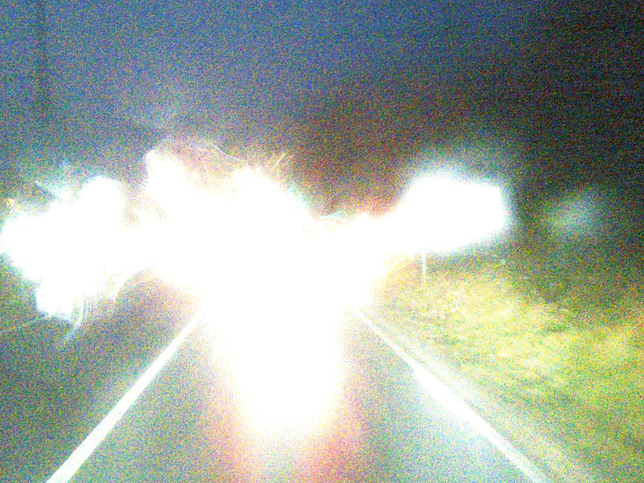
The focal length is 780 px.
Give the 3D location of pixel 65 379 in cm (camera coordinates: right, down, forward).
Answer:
(-274, 141, 824)

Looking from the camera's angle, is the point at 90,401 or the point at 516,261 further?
the point at 516,261

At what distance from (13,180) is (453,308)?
5475 centimetres

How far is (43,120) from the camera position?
33.0 meters

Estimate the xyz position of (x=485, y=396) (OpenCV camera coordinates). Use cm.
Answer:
(154, 139, 743)

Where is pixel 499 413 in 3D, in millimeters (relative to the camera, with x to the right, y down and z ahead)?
(1536, 1424, 6844)

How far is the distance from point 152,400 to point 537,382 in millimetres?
3850

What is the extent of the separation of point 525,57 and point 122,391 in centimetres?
1264

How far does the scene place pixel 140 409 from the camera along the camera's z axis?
6989mm

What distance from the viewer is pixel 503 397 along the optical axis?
23.7ft

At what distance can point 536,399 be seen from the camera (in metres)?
7.05

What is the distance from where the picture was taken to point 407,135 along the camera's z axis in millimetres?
17569

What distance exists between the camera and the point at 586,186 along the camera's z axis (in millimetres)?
17222

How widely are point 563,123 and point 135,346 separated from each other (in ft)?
34.8

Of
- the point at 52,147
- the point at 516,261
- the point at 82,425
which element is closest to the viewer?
the point at 82,425

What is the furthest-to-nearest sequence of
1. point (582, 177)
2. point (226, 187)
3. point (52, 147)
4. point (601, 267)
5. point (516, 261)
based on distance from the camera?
point (52, 147) > point (582, 177) > point (516, 261) > point (226, 187) > point (601, 267)

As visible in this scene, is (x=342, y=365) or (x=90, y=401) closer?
(x=90, y=401)

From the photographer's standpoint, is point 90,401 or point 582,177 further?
point 582,177

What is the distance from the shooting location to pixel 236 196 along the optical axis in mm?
13831

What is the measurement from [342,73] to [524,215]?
5.04 meters

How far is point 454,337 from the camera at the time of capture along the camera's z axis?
11.2 metres

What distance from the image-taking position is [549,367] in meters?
8.47

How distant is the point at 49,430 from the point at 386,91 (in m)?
12.7
